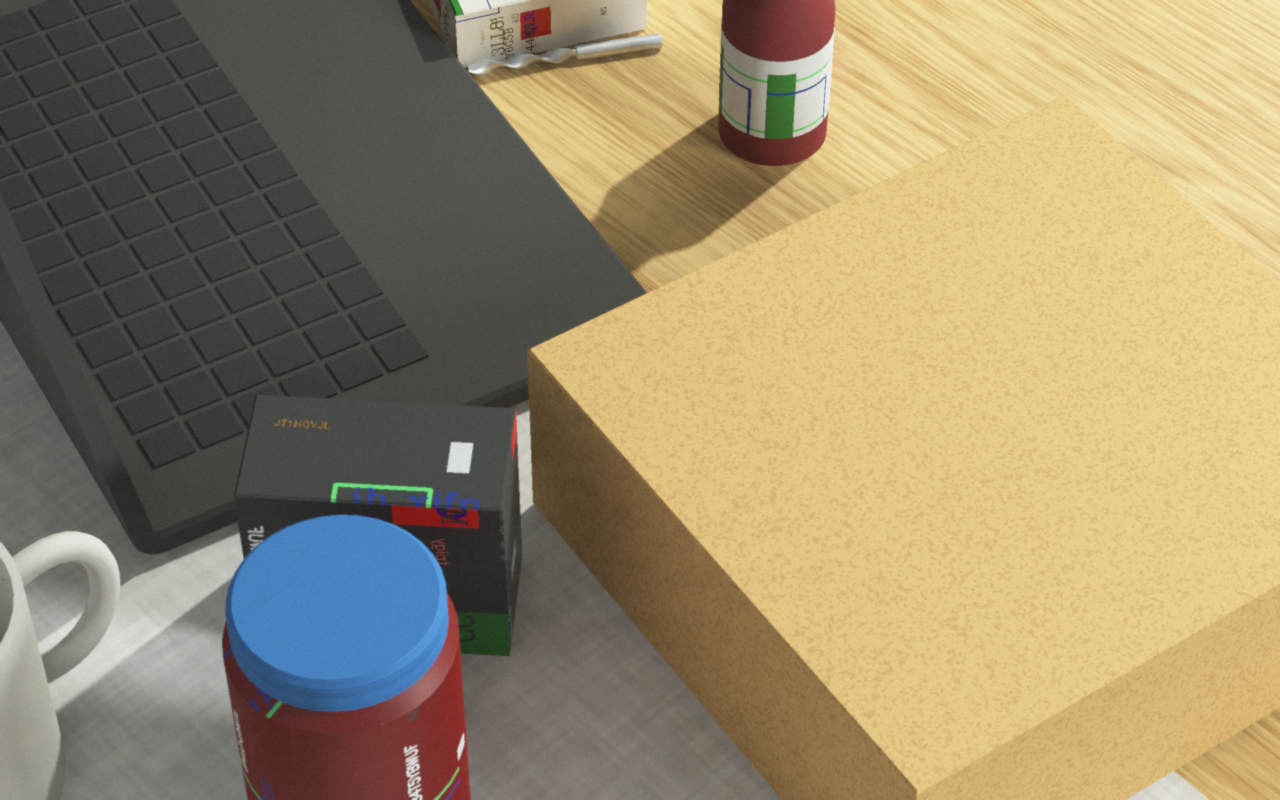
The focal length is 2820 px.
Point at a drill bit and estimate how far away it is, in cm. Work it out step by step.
Position in the image: (571, 53)
Opposite edges: (467, 69), (662, 40)
Size in pixels = √((662 − 467)² + (69 − 40)²) = 197 px
Physical size ≈ 8.3 cm
Depth = focal length × physical size ÷ size in pixels = 2820 × 8.3 ÷ 197 = 118.8 cm
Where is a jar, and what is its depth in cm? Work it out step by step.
Position in the image: (345, 666)
Opposite edges: (225, 669), (460, 653)
Size in pixels = √((460 − 225)² + (669 − 653)²) = 236 px
Physical size ≈ 7.0 cm
Depth = focal length × physical size ÷ size in pixels = 2820 × 7.0 ÷ 236 = 83.6 cm
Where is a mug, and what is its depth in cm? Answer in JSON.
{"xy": [32, 671], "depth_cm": 89.0}
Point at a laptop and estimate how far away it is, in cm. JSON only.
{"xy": [264, 231], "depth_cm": 109.8}
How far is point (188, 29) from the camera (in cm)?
117.9
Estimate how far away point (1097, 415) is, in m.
0.94
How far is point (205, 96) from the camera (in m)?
1.15
